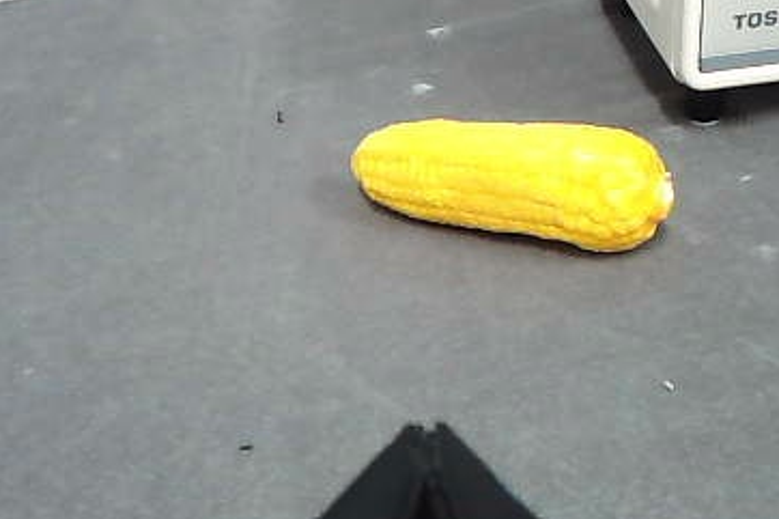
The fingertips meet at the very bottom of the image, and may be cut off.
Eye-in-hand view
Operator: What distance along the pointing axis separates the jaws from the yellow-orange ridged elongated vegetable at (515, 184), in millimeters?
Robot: Along the gripper's pointing direction, the yellow-orange ridged elongated vegetable at (515, 184) lies ahead of the fingertips by 248 millimeters.
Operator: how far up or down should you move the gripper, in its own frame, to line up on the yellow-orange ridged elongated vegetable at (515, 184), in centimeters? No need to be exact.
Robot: The gripper's vertical error to the yellow-orange ridged elongated vegetable at (515, 184), expressed in its own frame, is 3 centimeters down.
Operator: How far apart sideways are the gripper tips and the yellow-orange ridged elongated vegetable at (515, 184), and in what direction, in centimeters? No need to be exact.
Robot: The arm's lateral step to align the jaws with the yellow-orange ridged elongated vegetable at (515, 184) is 3 centimeters right.
